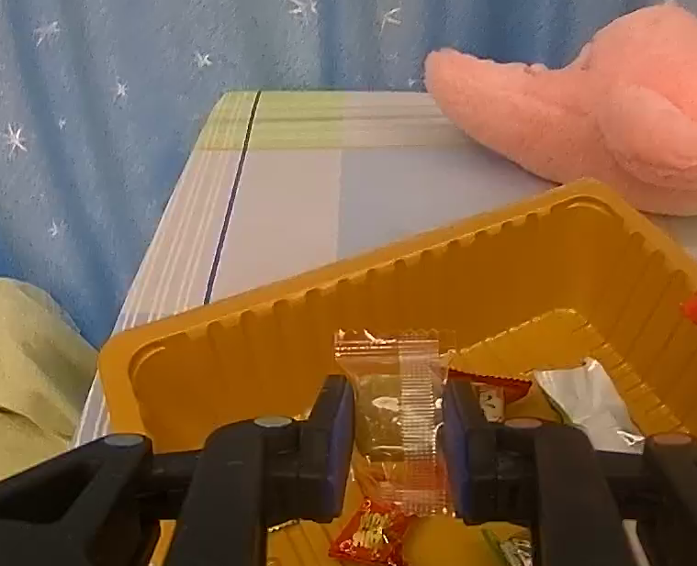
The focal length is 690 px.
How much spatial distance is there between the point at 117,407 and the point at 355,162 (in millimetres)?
293

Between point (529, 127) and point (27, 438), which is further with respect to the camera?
point (27, 438)

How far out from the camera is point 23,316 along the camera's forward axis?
27.26 inches

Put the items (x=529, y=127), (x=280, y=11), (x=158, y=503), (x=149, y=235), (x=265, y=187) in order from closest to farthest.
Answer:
(x=158, y=503), (x=529, y=127), (x=265, y=187), (x=280, y=11), (x=149, y=235)

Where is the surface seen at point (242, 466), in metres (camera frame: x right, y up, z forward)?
(-0.015, -0.025, 0.091)

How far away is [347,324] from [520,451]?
0.22 metres

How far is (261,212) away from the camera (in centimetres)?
46.0

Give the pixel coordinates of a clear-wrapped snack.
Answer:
(399,407)

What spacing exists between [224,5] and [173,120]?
141 millimetres

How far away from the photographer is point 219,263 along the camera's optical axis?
0.42m

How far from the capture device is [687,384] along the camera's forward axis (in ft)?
1.02

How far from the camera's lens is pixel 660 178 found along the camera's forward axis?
359mm

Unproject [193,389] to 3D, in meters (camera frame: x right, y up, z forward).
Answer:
(-0.071, -0.049, 0.305)

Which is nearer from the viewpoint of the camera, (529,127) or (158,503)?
(158,503)

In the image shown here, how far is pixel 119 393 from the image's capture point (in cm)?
26.9

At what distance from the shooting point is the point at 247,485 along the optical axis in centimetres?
8.6

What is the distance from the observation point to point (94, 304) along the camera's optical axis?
32.65 inches

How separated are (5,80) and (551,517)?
695mm

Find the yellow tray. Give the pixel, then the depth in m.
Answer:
(383, 279), 0.321 m
